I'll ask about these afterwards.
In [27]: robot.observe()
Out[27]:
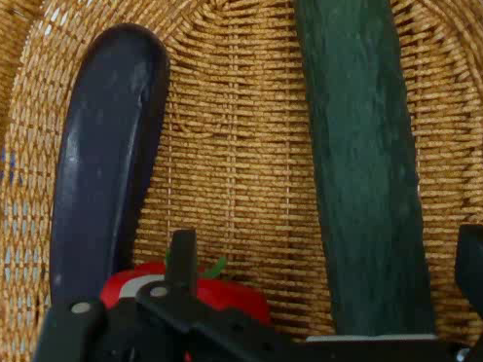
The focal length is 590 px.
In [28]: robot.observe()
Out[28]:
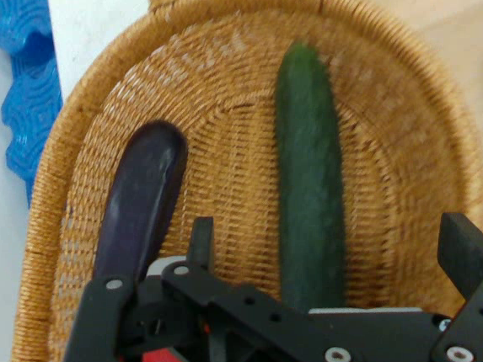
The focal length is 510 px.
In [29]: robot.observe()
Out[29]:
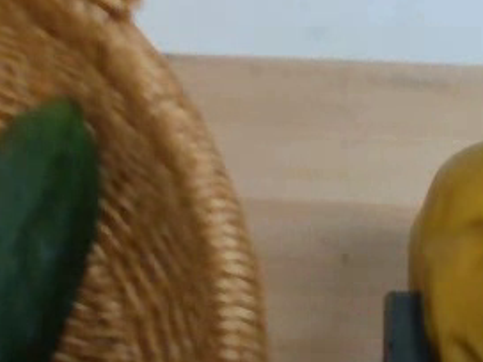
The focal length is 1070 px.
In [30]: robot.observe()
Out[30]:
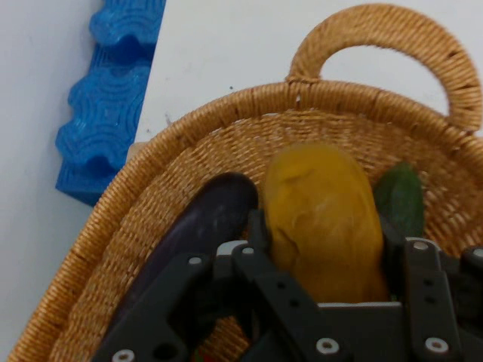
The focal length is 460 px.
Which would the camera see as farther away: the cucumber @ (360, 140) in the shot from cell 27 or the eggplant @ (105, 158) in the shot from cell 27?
The eggplant is the more distant one.
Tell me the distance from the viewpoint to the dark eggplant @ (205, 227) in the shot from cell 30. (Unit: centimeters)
Around 28.4 cm.
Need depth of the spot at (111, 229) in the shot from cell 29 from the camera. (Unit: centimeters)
Roughly 28.8 cm from the viewpoint.
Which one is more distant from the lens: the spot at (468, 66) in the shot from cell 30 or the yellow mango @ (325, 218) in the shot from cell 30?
The spot at (468, 66) in the shot from cell 30.
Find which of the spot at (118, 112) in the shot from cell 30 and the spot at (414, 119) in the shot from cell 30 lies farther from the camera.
I think the spot at (118, 112) in the shot from cell 30.
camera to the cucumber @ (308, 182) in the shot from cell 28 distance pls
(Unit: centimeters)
Approximately 27.9 cm.
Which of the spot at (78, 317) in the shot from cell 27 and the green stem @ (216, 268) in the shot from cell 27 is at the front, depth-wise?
The spot at (78, 317) in the shot from cell 27, I think.
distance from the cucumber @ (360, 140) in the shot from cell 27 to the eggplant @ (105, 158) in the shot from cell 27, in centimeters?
Roughly 11.2 cm.
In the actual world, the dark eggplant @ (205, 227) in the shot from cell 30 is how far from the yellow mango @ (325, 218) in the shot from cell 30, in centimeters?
They're about 13.4 cm apart.
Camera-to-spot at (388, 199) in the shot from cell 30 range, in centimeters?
Close to 26.8 cm.
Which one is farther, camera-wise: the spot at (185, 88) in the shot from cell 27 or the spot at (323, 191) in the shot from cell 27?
The spot at (185, 88) in the shot from cell 27 is further.
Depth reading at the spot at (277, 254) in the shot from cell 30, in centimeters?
Approximately 16.6 cm.
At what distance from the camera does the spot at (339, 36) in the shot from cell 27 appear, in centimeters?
Around 22.2 cm.
